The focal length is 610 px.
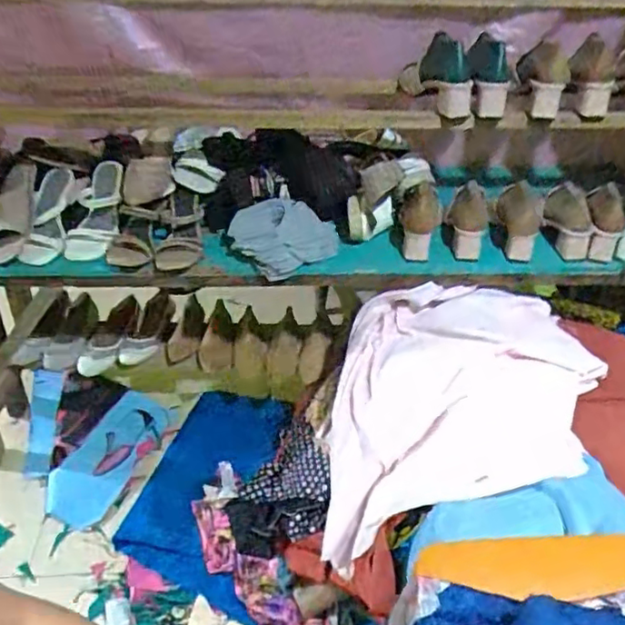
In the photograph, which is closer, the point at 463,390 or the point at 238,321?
the point at 463,390

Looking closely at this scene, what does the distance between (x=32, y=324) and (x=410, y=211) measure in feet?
3.38

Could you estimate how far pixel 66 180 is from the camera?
1225 millimetres

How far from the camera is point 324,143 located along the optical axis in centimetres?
126.6

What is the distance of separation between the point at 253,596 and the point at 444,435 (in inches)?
22.81

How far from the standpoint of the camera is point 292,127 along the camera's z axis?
3.938 feet

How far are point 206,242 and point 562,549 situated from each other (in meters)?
0.81

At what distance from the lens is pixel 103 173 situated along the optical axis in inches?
48.66

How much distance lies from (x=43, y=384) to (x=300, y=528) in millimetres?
860

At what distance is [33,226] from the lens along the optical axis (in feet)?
3.82

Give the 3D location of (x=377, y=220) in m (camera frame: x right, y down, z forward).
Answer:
(0.128, -0.182, 1.209)

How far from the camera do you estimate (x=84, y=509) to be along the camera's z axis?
142.9 centimetres

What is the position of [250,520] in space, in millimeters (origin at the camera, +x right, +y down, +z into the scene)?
(-131, 439, 1293)

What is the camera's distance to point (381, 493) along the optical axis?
99.3cm

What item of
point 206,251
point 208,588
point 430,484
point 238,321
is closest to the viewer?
point 430,484

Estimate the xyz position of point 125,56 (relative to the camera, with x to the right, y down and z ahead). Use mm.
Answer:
(-412, -565, 1355)

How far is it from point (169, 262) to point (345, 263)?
0.33 metres

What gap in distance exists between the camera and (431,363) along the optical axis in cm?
107.4

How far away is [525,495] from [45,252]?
924mm

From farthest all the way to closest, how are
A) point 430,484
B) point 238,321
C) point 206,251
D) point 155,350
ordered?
point 238,321 > point 155,350 > point 206,251 > point 430,484

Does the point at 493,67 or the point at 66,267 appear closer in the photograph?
the point at 493,67

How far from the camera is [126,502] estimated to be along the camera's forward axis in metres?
1.43

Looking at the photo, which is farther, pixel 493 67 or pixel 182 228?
pixel 182 228
